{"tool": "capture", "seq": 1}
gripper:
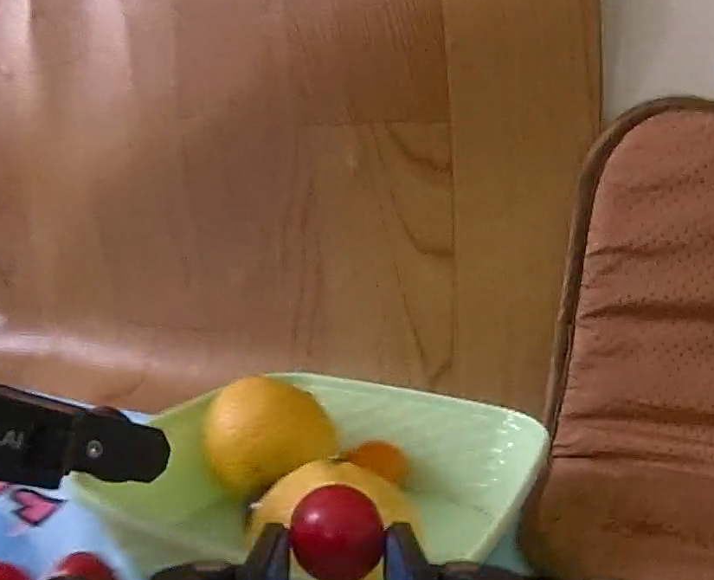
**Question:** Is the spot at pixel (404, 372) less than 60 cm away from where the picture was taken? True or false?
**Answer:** True

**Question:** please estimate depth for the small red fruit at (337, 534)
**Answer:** Around 13.0 cm.

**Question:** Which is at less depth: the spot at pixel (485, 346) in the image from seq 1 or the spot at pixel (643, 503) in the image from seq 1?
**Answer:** The spot at pixel (643, 503) in the image from seq 1.

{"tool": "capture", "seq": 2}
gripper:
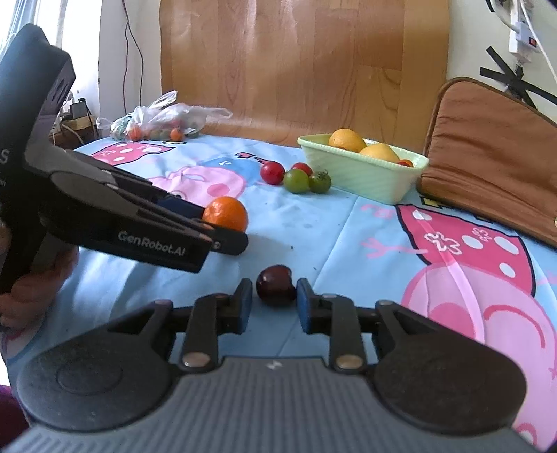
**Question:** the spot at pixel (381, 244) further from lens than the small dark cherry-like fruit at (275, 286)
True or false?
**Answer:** True

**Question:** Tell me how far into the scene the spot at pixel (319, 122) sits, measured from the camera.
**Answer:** Estimated at 52.4 cm.

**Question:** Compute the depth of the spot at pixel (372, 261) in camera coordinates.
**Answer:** About 19.6 cm from the camera.

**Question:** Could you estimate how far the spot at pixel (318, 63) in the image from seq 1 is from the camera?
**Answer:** 37.9 cm, roughly.

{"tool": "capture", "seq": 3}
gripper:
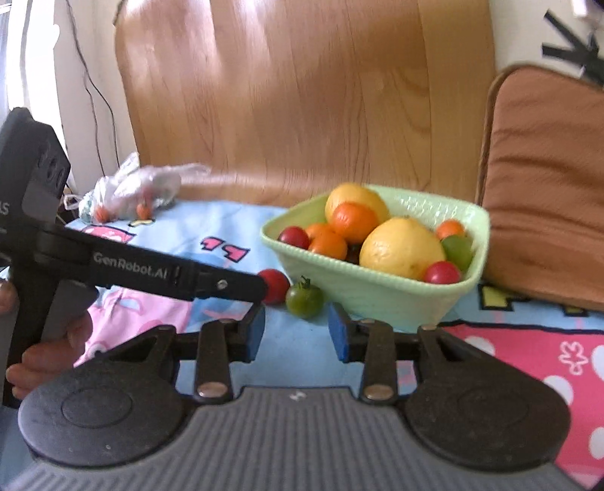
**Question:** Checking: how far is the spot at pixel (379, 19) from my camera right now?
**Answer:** I'd say 24.8 cm.

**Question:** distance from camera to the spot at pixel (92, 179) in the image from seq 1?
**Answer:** The spot at pixel (92, 179) in the image from seq 1 sits about 46.0 cm away.

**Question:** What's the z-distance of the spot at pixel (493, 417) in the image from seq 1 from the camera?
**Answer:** Somewhere near 31.3 cm.

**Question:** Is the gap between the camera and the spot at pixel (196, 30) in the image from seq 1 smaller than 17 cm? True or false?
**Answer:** False

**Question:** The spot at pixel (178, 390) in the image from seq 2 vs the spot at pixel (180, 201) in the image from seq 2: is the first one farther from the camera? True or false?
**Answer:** False

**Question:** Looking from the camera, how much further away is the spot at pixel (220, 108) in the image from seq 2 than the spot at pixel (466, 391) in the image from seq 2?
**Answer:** About 53.3 cm.

